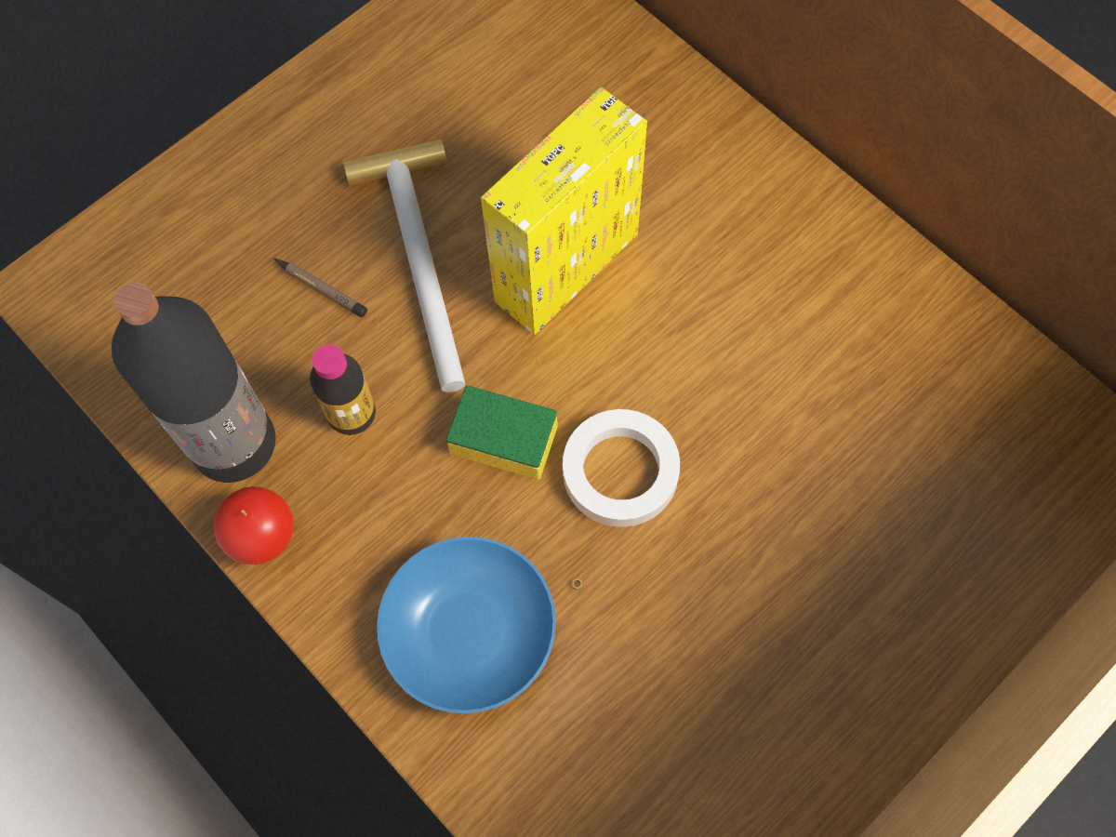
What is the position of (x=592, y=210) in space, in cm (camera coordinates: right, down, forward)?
(3.4, -20.1, 122.8)

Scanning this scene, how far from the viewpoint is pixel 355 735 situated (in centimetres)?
200.7

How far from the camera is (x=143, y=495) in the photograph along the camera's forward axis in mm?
2165

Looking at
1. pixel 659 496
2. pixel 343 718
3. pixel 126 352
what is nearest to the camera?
pixel 126 352

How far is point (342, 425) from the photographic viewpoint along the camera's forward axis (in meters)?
1.27

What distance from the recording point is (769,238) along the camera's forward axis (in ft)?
4.50

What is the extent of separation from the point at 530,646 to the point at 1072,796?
1.18m

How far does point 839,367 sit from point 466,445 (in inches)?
15.52

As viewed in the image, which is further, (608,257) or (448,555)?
(608,257)

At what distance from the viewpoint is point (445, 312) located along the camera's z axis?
1324 millimetres

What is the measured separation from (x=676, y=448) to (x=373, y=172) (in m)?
0.46

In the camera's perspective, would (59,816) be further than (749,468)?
No

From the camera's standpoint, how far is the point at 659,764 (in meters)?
1.17

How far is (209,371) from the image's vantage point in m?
1.08

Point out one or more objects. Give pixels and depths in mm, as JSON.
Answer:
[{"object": "bottle", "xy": [191, 383], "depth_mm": 1069}, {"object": "box", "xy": [565, 209], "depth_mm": 1174}]

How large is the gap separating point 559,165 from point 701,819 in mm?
608

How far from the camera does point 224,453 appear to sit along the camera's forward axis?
47.52 inches

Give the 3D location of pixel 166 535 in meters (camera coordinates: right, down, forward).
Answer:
(-0.657, 0.196, 2.137)
